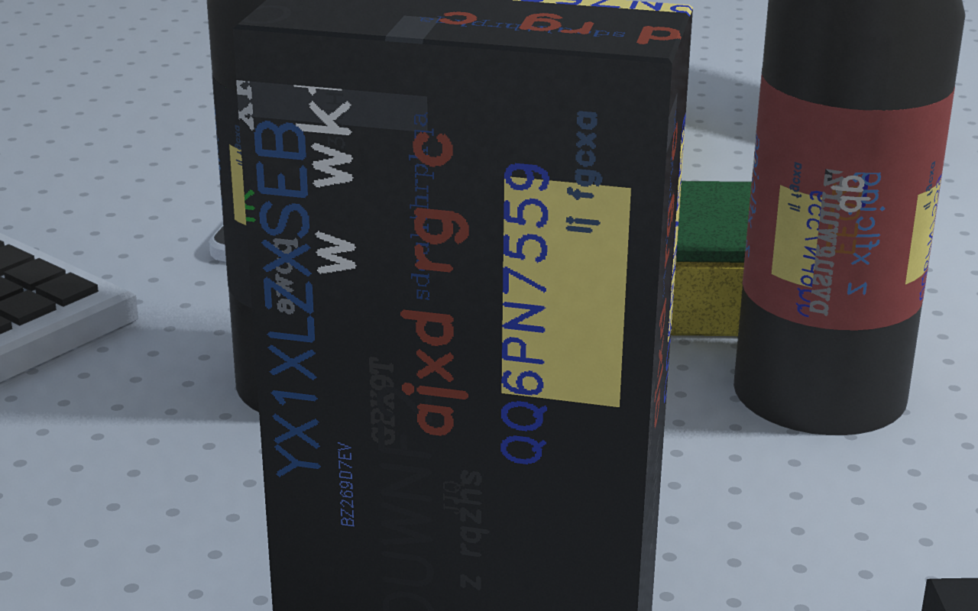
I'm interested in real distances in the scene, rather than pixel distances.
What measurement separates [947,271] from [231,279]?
29.2 cm

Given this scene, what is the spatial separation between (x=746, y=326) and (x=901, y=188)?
0.247 feet

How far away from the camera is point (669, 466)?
519mm

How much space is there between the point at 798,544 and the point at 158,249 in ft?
0.998

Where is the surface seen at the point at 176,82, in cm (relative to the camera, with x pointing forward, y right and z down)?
(83.8, -16.2, -11.6)

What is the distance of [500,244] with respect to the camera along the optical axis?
1.109ft

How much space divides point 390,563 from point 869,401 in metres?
0.213

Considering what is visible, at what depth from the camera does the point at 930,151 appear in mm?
498

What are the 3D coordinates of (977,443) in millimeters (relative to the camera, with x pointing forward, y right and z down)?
(533, 162, 46)

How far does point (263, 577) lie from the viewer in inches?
18.35

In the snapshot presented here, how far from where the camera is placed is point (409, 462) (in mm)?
369

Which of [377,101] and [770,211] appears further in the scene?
[770,211]

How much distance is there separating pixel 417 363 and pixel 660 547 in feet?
0.502

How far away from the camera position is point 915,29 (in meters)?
0.474

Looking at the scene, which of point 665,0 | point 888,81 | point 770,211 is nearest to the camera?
point 888,81

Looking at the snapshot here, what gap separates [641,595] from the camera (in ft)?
1.246

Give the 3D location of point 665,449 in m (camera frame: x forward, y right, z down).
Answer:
(0.528, 0.058, 0.047)

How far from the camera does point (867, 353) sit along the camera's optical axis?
1.716 feet

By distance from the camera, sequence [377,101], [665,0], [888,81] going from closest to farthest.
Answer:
[377,101], [888,81], [665,0]

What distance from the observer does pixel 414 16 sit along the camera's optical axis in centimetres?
33.5

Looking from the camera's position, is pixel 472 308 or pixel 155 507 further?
pixel 155 507

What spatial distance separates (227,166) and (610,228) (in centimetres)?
21.3

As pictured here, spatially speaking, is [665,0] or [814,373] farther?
[665,0]
